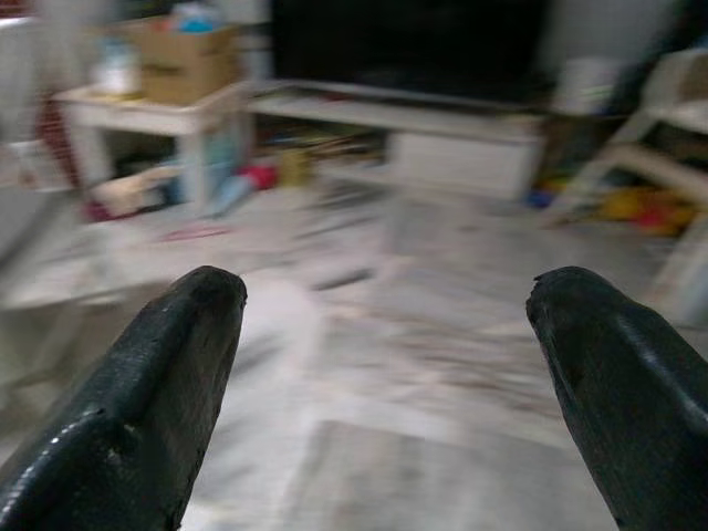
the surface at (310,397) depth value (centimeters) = 103.4
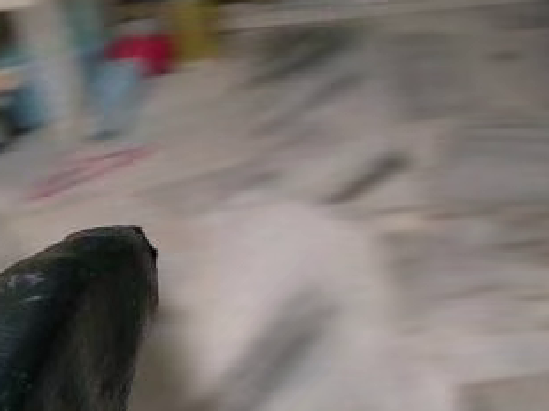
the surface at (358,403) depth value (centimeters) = 98.0
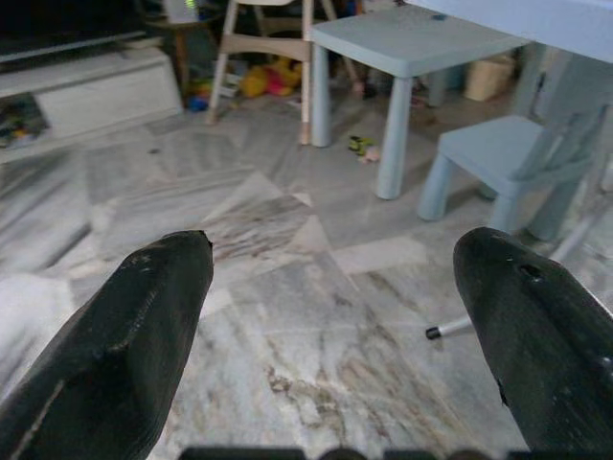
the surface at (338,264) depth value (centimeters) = 112.0
